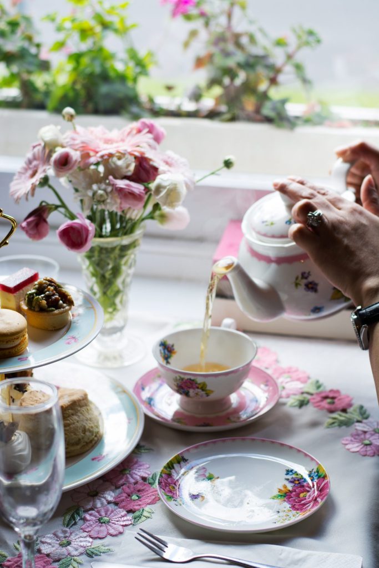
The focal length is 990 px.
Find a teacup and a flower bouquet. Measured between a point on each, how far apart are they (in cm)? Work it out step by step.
Teacup: pixel (202, 381), depth: about 104.0 cm
Flower bouquet: pixel (105, 209), depth: about 114.0 cm
Difference in the image plane: about 21.7 cm
Depth difference = 114.0 - 104.0 = 10.0 cm
Total distance = sqrt(difference in the image plane^2 + depth difference^2) = sqrt(21.7^2 + 10.0^2) = 23.9 cm
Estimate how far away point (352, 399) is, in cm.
111.2
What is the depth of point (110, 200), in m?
1.083
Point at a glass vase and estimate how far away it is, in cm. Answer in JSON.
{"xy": [112, 300], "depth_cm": 119.5}
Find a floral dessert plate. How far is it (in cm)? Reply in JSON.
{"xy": [243, 485], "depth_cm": 96.9}
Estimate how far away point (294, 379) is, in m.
1.156
